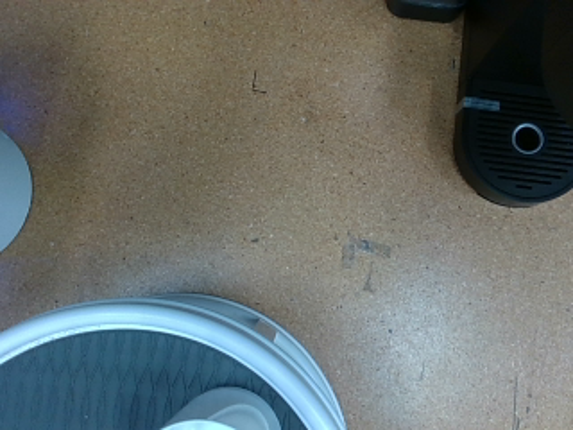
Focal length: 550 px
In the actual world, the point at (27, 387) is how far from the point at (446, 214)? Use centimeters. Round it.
roughly 37 cm
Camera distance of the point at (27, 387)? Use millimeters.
roughly 329 mm
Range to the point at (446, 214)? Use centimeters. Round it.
roughly 52 cm
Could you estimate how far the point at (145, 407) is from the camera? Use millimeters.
roughly 326 mm
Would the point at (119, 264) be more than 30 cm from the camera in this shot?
yep
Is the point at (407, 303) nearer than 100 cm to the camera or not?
yep
